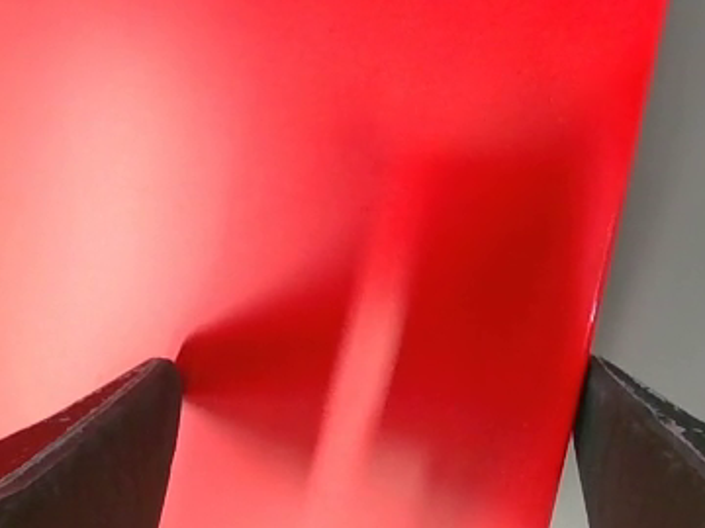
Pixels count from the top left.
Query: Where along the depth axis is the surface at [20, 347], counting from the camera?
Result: 149 mm
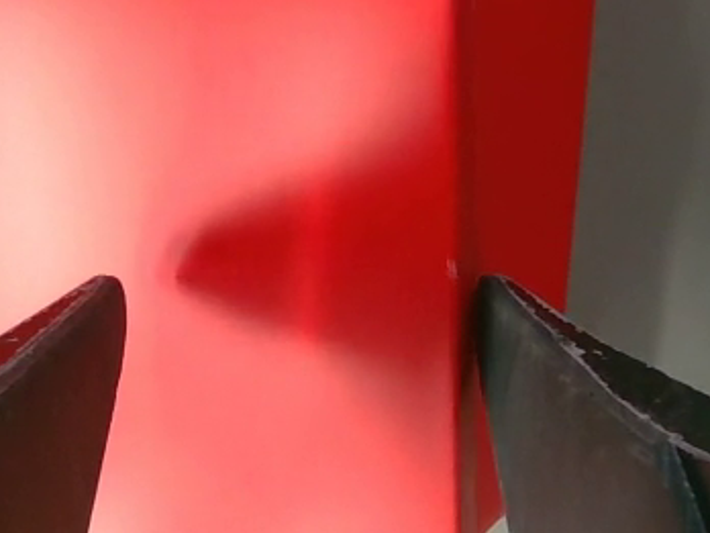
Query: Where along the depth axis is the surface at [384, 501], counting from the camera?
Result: 154 mm
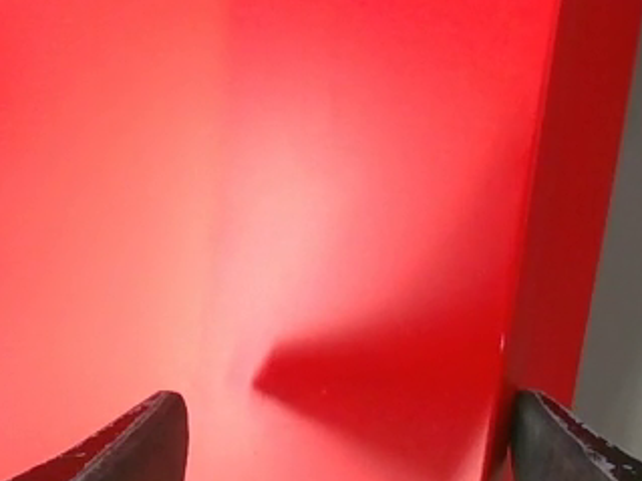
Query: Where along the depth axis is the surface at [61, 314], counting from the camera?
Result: 181 mm
